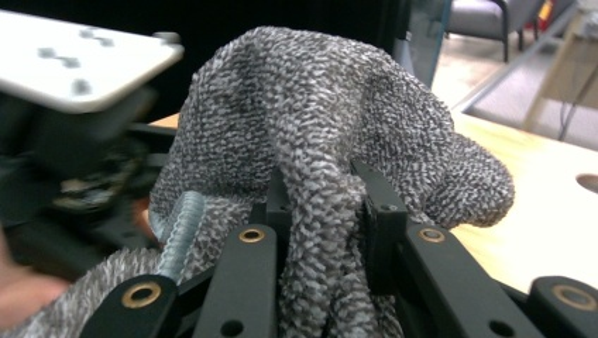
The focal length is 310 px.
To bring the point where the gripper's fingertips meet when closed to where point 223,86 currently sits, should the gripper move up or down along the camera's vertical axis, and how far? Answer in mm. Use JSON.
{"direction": "up", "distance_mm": 31}

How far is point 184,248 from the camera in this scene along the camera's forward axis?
86 millimetres

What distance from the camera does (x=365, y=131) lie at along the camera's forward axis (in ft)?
0.321

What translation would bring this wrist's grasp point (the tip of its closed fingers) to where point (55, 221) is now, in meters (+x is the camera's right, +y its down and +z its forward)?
(-0.103, 0.014, 0.005)

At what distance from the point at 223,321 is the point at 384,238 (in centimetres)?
4.1

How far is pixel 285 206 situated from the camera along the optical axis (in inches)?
2.98

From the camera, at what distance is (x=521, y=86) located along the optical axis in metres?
1.547

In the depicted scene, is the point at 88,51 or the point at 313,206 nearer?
the point at 313,206

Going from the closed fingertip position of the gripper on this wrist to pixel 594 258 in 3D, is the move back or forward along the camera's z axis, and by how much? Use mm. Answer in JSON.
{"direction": "forward", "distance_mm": 164}

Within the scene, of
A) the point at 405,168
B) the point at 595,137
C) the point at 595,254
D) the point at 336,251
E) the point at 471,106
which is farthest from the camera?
the point at 471,106

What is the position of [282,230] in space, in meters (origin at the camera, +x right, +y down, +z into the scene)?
(-0.004, 0.015, 0.074)

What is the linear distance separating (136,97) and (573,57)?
5.328ft

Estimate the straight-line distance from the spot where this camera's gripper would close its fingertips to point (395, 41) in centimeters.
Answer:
144.8

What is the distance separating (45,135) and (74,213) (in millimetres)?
35

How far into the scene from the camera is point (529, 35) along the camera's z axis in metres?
2.990

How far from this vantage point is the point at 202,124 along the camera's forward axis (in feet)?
0.306

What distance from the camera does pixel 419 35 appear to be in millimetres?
1733

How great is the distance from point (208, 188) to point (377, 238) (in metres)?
0.055

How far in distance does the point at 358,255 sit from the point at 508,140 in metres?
0.472

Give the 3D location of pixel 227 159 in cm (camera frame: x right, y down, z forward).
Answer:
(-2.2, -0.3, 9.5)

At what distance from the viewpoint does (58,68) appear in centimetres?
9.5

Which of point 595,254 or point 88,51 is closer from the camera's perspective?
point 88,51

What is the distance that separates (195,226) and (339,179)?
45 millimetres

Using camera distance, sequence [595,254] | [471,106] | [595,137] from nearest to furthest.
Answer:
[595,254]
[595,137]
[471,106]

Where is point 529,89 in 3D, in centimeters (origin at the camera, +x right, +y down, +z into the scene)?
(118.7, -40.7, 156.0)

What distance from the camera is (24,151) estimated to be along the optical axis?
100 millimetres

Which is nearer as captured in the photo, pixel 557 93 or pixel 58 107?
pixel 58 107
